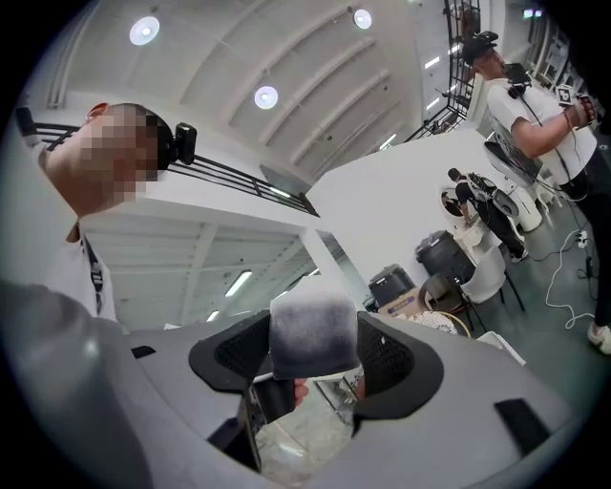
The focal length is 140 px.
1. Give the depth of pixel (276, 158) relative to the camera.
Approx. 429.9 cm
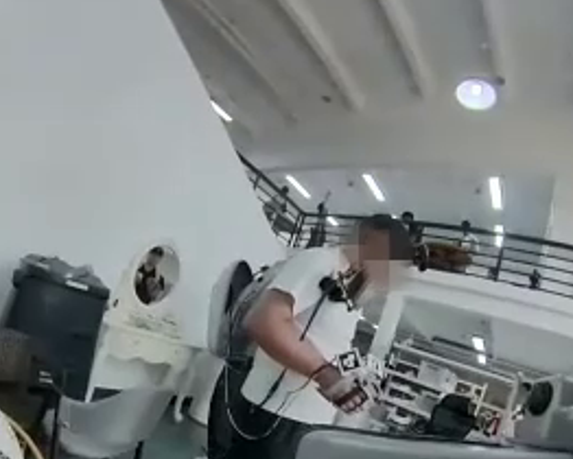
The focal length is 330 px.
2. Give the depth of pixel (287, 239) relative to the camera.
Approx. 682.4 cm
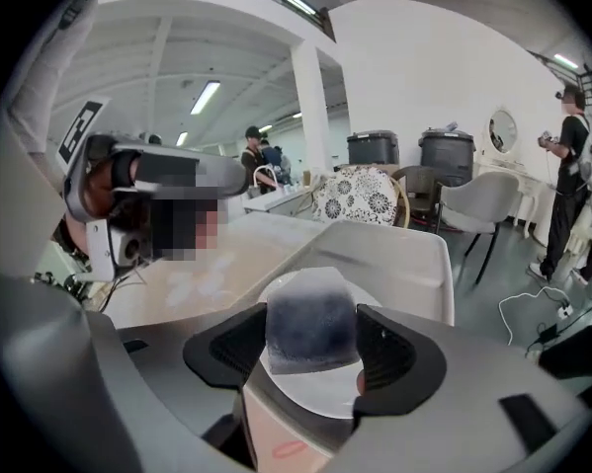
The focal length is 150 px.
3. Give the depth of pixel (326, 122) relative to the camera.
Approx. 150.7 cm
